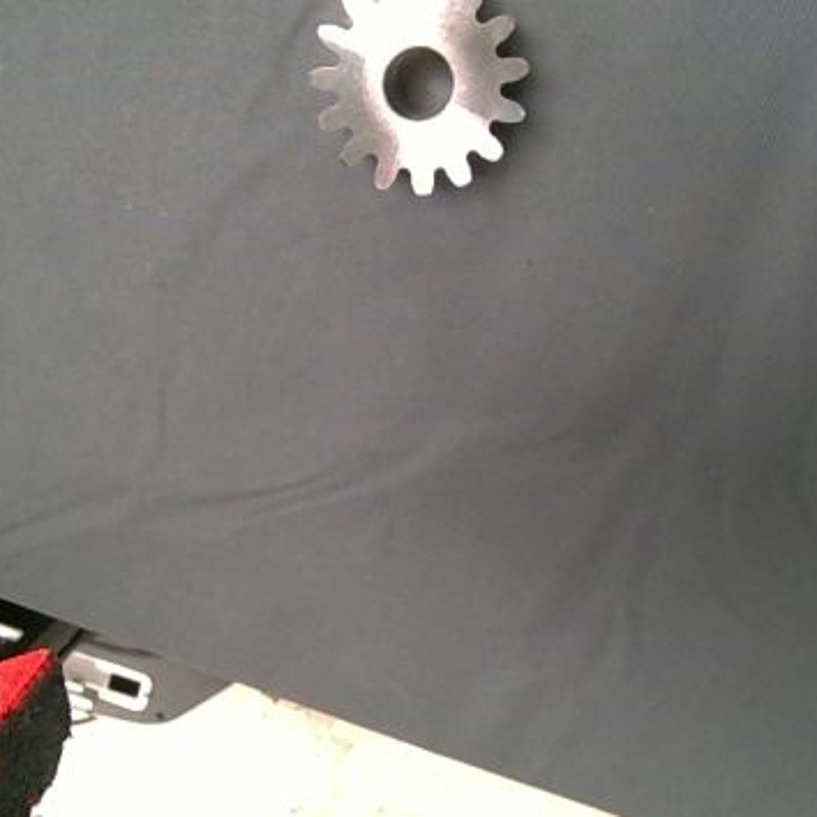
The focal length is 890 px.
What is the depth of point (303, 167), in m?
0.238
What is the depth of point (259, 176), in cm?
24.1
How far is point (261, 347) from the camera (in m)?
0.264
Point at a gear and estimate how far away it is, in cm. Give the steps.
Pixel: (411, 21)
Edge pixels: (349, 130), (497, 17)
Span in the image = √((497 - 349)² + (130 - 17)²) = 186 px
Physical span ≈ 4.1 cm
Depth = focal length × physical span / span in the image = 890 × 4.1 / 186 = 19.6 cm
